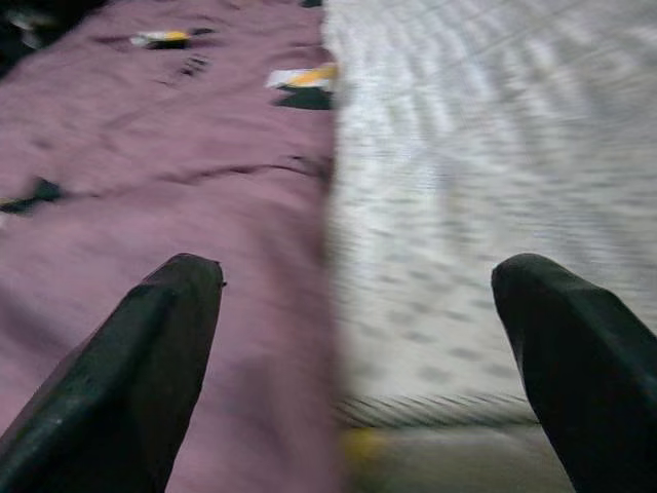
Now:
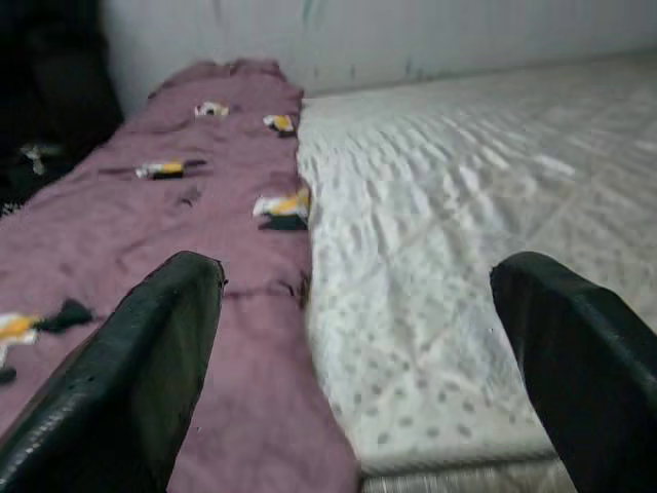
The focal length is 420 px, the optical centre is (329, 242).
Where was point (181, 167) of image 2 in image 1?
[184, 36]
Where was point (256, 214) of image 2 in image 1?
[270, 86]
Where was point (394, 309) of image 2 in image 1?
[443, 207]
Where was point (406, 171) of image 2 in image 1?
[456, 45]
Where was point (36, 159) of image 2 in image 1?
[26, 30]
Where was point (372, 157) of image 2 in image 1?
[413, 29]
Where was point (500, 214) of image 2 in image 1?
[581, 96]
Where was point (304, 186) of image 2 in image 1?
[329, 59]
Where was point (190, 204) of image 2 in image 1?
[192, 76]
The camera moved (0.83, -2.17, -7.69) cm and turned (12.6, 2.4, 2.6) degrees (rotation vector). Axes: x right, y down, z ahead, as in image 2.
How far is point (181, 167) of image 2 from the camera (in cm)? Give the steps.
Same point in image 1: (184, 36)
Lens distortion: small
Corrected for the turn = (184, 36) rotated by (-12.6, -2.4, -2.6) degrees = (169, 145)
Parallax in y = 145 - 167 = -22 px
Pixels from centre = 145 - 242 = -97 px
Depth = (focal length · move down - pixels from centre · move ahead) / parallax = (420 · (-2.17) - (-97) · (-7.69)) / (-22) = (-911.4 - 745.93) / (-22) = -1657.33 / (-22) = 75.3 cm
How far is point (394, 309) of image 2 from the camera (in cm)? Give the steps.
Same point in image 1: (443, 207)
Lens distortion: small
Corrected for the turn = (443, 207) rotated by (-12.6, -2.4, -2.6) degrees = (425, 295)
Parallax in x = 425 - 394 = 31 px
Pixels from centre = 425 - 329 = 96 px
Depth = (focal length · move right - pixels from centre · move ahead) / parallax = (420 · 0.83 - 96 · (-7.69)) / 31 = (348.6 - (-738.24)) / 31 = 1086.84 / 31 = 35.1 cm
